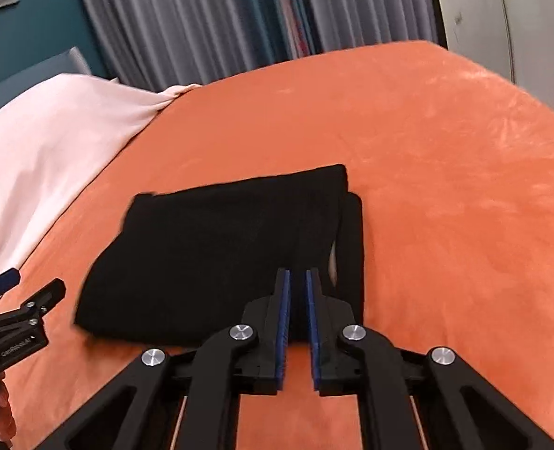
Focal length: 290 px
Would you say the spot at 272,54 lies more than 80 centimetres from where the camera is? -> yes
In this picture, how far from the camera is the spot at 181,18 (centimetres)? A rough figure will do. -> 150 centimetres
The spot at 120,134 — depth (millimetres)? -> 914 millimetres
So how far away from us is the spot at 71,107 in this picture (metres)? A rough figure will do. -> 0.77 metres
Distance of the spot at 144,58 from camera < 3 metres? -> yes
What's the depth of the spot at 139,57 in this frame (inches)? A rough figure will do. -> 67 inches
